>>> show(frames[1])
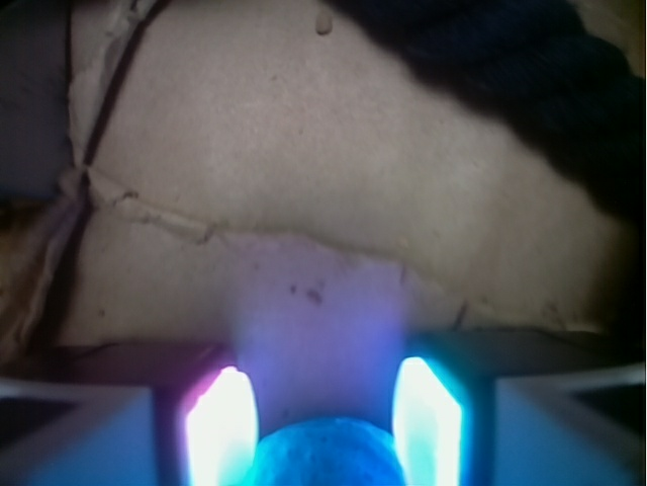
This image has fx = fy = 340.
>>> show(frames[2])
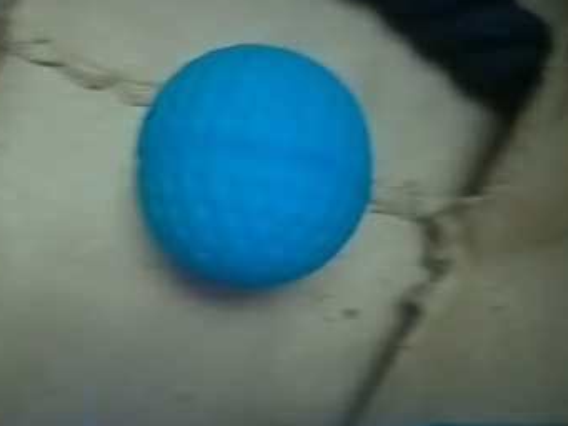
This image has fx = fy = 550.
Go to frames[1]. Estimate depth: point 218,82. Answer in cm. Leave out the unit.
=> 5.7
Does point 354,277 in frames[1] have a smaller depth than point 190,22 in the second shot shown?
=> yes
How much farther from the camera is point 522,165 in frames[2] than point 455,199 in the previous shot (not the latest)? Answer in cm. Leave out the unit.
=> 6.0
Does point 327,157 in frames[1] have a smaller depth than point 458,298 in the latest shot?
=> yes
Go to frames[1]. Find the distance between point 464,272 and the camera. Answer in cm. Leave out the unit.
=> 5.7
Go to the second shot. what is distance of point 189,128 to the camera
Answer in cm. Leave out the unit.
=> 9.6
